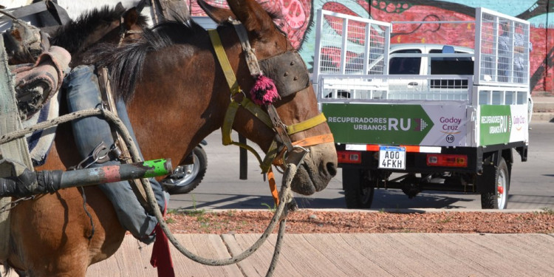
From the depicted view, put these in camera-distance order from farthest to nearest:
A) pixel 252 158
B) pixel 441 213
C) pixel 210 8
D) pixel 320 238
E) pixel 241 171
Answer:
pixel 252 158, pixel 441 213, pixel 320 238, pixel 241 171, pixel 210 8

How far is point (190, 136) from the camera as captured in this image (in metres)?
3.34

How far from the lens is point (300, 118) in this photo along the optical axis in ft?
10.7

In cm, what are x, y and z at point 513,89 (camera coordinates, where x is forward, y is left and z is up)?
(979, -316, 65)

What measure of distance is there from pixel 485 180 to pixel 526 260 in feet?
8.88

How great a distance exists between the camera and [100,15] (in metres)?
3.73

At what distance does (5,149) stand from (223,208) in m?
6.67

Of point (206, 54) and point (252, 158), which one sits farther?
point (252, 158)

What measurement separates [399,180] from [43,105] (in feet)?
23.7

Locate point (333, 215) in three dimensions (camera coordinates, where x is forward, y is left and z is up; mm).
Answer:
(8125, -626, -851)

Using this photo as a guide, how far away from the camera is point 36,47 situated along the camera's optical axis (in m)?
3.17

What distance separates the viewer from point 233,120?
10.7 feet

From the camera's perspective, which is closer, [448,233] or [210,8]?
[210,8]

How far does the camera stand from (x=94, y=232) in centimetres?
304

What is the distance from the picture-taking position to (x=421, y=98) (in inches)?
370

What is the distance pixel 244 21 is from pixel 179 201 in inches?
274

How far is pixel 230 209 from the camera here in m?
8.61

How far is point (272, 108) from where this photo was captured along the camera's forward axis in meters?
3.20

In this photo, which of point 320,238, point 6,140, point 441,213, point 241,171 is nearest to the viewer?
point 6,140

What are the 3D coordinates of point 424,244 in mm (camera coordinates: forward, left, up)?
(6660, -1339, -959)

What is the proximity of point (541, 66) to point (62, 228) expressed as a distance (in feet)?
93.3

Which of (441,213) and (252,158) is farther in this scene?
(252,158)

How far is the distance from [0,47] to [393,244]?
448cm
